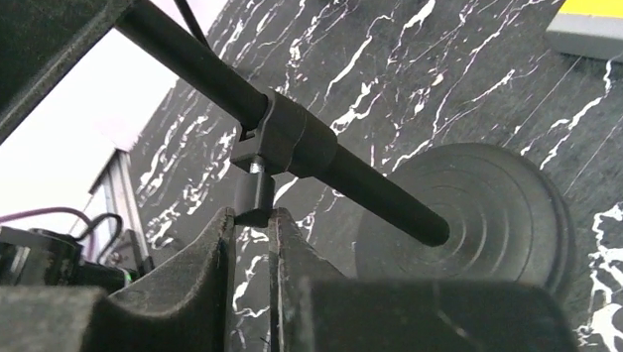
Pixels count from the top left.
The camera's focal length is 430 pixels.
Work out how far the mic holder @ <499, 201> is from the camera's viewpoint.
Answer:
That's 22.9 centimetres.
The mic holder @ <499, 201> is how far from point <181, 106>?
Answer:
About 46.8 centimetres.
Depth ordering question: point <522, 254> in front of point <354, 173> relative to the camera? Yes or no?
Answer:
No.
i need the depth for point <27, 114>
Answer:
Close to 10.6 centimetres.
